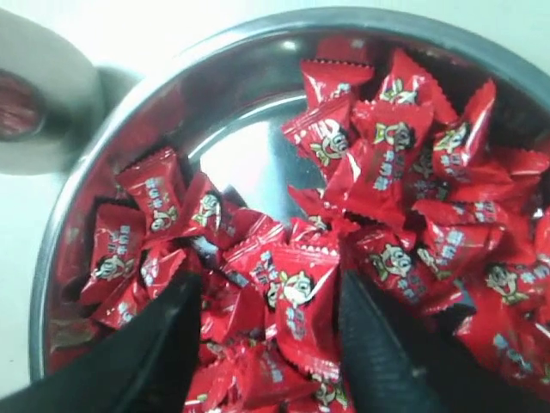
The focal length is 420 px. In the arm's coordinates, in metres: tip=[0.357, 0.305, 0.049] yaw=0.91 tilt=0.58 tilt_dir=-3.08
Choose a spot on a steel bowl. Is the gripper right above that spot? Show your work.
Steel bowl: pixel (218, 103)
Where the gripper would land: (305, 285)
Error right in the picture ≈ -0.048 m
Error up in the picture ≈ 0.074 m
Picture right, in the arm's axes = (cos(yaw), sin(yaw)) = (cos(0.91), sin(0.91)) = (0.614, 0.790)
Picture up, in the arm's axes = (-sin(yaw), cos(yaw)) = (-0.790, 0.614)
Move = error right · picture right + error up · picture up = -0.048 · (0.614, 0.790) + 0.074 · (-0.790, 0.614) = (-0.088, 0.008) m
Target = tip + move = (0.357, 0.305) + (-0.088, 0.008) = (0.269, 0.313) m
Distance to move = √((-0.088)² + 0.008²) = 0.088 m
Lined up (within 0.02 m)? 0.088 ≥ 0.02, so no
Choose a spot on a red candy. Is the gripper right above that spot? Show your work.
Red candy: pixel (119, 232)
Where the gripper would land: (305, 285)
Error right in the picture ≈ -0.093 m
Error up in the picture ≈ 0.015 m
Picture right, in the arm's axes = (cos(yaw), sin(yaw)) = (cos(0.91), sin(0.91)) = (0.614, 0.790)
Picture up, in the arm's axes = (-sin(yaw), cos(yaw)) = (-0.790, 0.614)
Move = error right · picture right + error up · picture up = -0.093 · (0.614, 0.790) + 0.015 · (-0.790, 0.614) = (-0.069, -0.064) m
Target = tip + move = (0.357, 0.305) + (-0.069, -0.064) = (0.288, 0.241) m
Distance to move = √((-0.069)² + (-0.064)²) = 0.094 m
Lined up (within 0.02 m)? 0.094 ≥ 0.02, so no
